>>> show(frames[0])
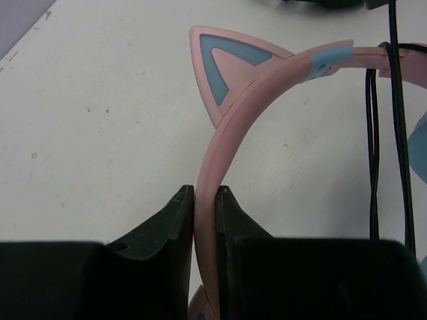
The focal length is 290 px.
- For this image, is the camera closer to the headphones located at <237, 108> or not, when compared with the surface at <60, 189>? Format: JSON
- {"answer": true}
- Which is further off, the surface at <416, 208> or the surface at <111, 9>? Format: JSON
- {"answer": "surface at <111, 9>"}
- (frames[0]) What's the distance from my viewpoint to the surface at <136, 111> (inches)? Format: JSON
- {"answer_in": 14.7}
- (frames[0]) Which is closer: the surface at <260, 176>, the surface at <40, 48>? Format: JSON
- {"answer": "surface at <260, 176>"}
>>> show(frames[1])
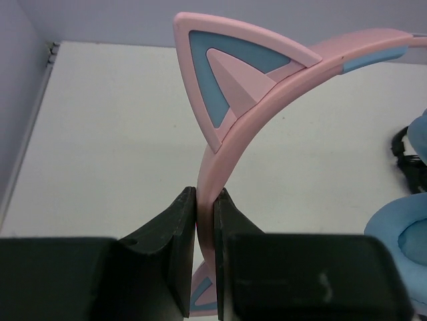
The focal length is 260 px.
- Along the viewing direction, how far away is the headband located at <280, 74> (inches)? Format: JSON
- {"answer_in": 4.0}
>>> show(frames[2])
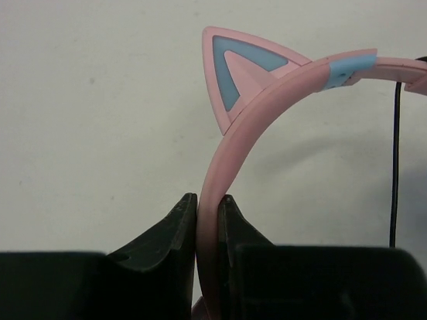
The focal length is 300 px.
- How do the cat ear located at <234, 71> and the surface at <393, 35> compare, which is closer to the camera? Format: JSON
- {"answer": "cat ear located at <234, 71>"}
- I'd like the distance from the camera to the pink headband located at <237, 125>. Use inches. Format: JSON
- {"answer_in": 4.9}
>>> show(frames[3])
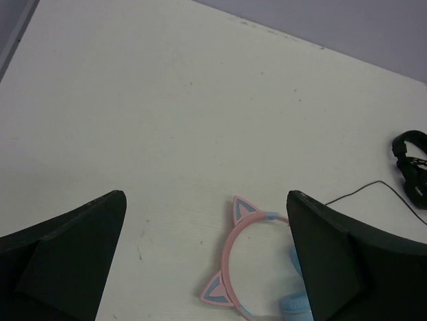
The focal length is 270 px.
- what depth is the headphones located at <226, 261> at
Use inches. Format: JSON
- {"answer_in": 16.0}
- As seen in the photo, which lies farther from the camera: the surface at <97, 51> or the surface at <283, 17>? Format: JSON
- {"answer": "surface at <283, 17>"}
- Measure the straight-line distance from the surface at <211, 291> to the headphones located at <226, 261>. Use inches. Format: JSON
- {"answer_in": 1.9}
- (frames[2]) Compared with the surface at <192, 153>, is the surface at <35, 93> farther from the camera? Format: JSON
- {"answer": true}
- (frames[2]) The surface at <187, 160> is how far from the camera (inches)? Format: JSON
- {"answer_in": 11.3}
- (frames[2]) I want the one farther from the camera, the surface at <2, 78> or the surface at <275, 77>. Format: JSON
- {"answer": "surface at <2, 78>"}
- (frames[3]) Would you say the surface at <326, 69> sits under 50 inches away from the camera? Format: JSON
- {"answer": true}
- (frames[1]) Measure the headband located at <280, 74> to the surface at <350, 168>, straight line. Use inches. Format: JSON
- {"answer_in": 22.1}
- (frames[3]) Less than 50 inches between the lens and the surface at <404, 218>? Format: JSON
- {"answer": true}
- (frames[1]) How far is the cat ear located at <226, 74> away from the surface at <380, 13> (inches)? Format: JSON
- {"answer_in": 28.0}
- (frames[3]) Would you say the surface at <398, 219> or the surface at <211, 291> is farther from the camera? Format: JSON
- {"answer": "surface at <398, 219>"}
